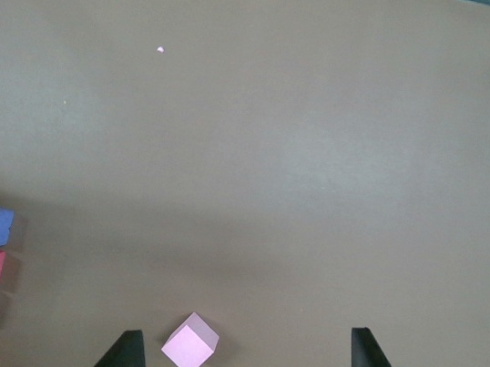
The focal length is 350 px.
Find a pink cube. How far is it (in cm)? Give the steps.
Location: (191, 343)
Edge pixels: (174, 361), (209, 327)
Apparent span = √((209 - 174)² + (361 - 327)²) = 49 px
True span ≈ 7.6 cm
Distance = focal length × true span / apparent span = 350 × 7.6 / 49 = 54.3 cm
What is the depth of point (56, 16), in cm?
59.0
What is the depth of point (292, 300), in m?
0.612
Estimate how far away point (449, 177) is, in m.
0.596
